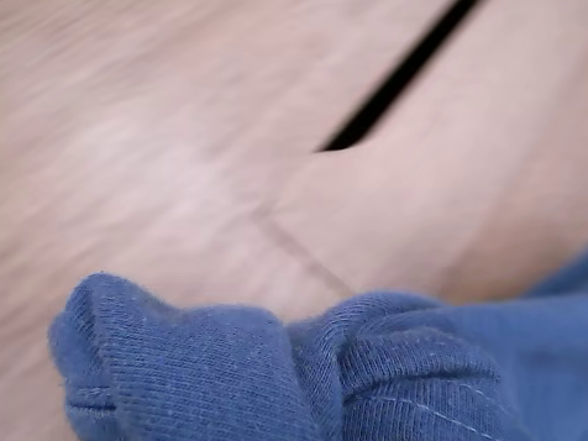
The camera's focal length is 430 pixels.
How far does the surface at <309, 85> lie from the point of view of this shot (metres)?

0.214 metres or so.

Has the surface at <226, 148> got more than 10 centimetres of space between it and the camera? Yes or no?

yes

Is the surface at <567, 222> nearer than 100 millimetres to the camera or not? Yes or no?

no

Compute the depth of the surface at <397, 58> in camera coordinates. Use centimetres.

23.5 centimetres from the camera.

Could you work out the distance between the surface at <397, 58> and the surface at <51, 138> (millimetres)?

Around 170 millimetres, point to point.

